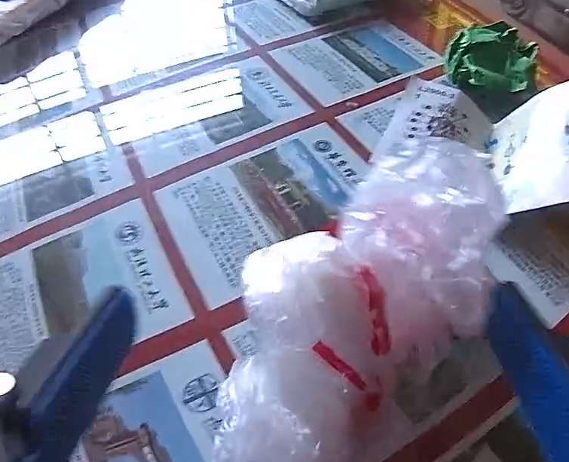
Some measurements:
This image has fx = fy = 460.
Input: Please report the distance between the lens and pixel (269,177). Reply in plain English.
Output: Maybe 21.6 cm.
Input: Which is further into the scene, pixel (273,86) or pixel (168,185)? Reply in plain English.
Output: Farther: pixel (273,86)
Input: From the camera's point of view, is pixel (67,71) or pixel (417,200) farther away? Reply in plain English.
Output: Pixel (67,71), by depth.
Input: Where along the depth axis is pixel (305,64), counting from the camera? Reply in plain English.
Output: The camera is 27.5 cm from pixel (305,64).
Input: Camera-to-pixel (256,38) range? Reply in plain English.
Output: Roughly 29.8 cm from the viewpoint.
